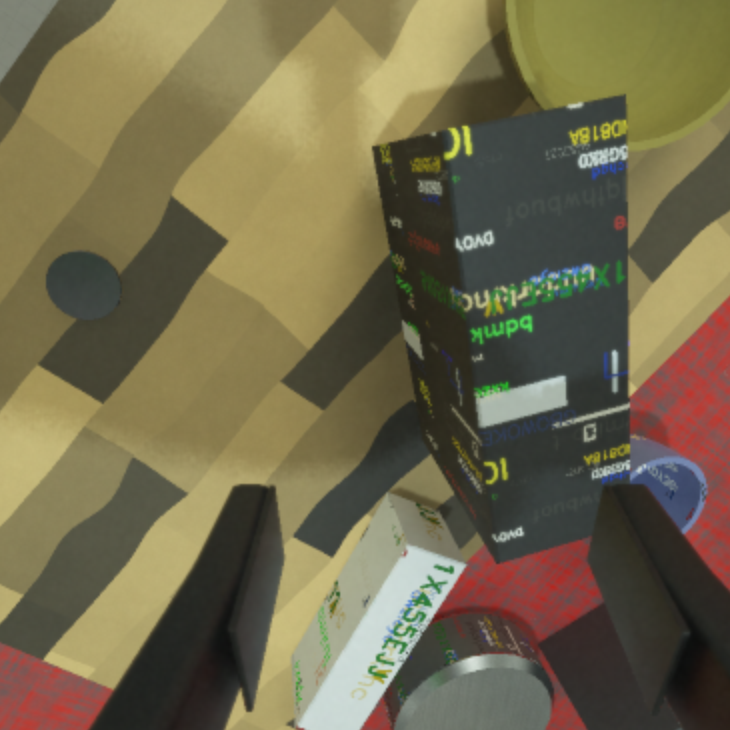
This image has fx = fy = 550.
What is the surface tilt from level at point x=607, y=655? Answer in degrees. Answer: About 90°.
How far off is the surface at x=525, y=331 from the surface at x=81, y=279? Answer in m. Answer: About 0.156 metres.
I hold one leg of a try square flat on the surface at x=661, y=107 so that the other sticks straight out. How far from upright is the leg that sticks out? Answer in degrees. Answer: About 58°.
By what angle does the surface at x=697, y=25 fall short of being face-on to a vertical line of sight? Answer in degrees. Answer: About 48°.
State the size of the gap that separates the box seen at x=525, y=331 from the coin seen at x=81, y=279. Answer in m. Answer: About 0.101 metres.
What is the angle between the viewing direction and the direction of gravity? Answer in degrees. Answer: About 22°.
